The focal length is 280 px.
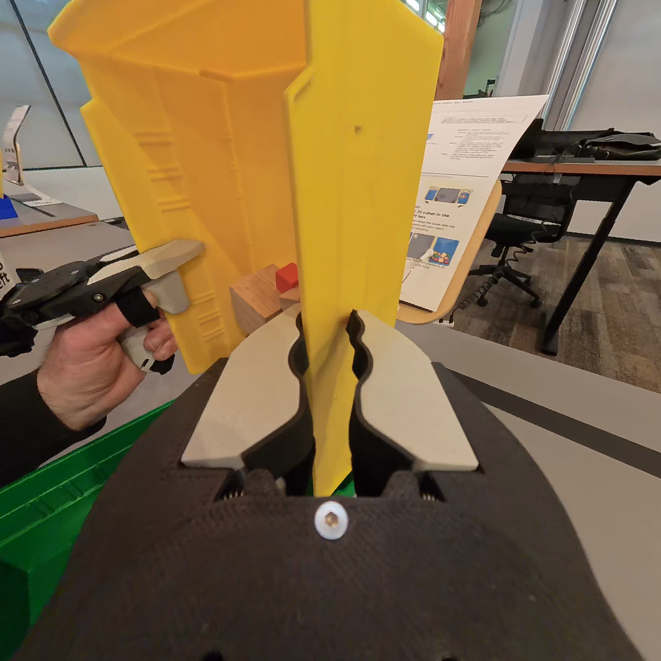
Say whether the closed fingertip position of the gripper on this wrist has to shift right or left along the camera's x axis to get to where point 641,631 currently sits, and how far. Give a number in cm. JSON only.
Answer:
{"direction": "right", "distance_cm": 26.5}

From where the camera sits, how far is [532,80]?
3015mm

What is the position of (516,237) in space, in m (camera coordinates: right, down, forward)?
(1.281, -0.640, 1.913)

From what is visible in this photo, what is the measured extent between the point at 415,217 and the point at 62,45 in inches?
14.30

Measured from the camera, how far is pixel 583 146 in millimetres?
1292

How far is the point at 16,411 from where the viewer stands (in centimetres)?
22.7

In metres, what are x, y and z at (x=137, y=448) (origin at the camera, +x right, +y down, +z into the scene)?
(-0.045, 0.028, 0.065)

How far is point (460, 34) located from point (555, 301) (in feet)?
6.627

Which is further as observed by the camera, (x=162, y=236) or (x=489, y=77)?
(x=489, y=77)

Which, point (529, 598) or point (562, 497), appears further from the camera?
point (562, 497)

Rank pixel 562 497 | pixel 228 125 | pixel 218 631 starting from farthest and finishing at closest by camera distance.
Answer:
pixel 562 497, pixel 228 125, pixel 218 631

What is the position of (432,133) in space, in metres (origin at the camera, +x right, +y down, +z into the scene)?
(0.166, -0.321, 0.451)

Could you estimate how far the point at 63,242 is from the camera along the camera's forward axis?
4.073ft

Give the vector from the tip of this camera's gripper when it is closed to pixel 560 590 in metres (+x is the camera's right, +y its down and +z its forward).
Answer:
(0.037, 0.052, -0.099)

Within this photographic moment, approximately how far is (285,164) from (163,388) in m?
0.441

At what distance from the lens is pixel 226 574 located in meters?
0.043

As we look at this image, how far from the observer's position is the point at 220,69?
7.56 inches

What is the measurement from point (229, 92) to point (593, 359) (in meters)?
2.112

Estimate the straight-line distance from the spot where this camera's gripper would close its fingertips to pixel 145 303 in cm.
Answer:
18.3

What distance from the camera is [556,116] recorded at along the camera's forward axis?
10.100 feet

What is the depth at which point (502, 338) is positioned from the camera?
1.745 metres

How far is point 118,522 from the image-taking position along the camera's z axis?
2.04 inches

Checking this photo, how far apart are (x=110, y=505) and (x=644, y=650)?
41.7 cm

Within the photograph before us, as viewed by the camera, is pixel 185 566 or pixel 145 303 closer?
pixel 185 566

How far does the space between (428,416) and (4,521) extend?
1.294ft

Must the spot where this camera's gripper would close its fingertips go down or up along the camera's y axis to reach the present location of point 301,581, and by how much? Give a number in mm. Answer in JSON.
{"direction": "down", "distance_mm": 48}

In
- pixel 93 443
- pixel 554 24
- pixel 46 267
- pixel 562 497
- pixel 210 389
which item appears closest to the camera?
pixel 210 389
